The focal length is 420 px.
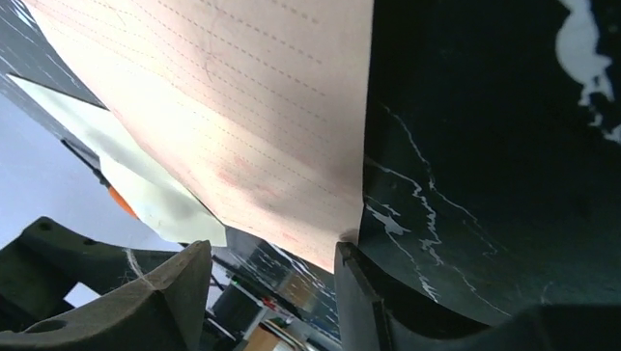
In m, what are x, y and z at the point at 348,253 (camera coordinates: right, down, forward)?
(0.011, 0.023, 0.125)

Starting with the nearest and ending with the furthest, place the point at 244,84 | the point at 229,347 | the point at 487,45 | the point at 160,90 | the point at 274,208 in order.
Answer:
the point at 487,45, the point at 244,84, the point at 160,90, the point at 274,208, the point at 229,347

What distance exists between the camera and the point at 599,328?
3.3 centimetres

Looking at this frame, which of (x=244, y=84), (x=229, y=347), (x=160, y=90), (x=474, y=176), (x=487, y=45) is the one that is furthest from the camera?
(x=229, y=347)

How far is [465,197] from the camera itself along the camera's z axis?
79 mm

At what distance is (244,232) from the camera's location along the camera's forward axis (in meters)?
0.272

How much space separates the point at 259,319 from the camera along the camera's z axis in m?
0.590

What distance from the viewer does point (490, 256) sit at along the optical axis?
3.62 inches

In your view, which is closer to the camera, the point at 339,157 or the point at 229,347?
the point at 339,157

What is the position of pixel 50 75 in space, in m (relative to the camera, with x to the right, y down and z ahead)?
(-0.151, -0.058, 0.239)

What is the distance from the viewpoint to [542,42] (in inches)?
1.83

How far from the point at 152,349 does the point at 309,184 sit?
0.200ft

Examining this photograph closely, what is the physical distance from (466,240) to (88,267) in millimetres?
261

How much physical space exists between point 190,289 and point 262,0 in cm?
8.2

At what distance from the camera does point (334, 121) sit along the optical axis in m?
0.086

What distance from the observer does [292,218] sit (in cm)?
16.4

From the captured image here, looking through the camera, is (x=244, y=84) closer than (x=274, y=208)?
Yes

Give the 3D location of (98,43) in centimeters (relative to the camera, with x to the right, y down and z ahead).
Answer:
(-7.0, -4.3, 13.6)

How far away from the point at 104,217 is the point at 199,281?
0.718 m

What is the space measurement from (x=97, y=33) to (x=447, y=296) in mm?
136

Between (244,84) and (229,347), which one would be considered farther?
(229,347)

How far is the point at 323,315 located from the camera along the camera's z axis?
394 millimetres

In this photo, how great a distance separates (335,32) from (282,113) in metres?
0.034
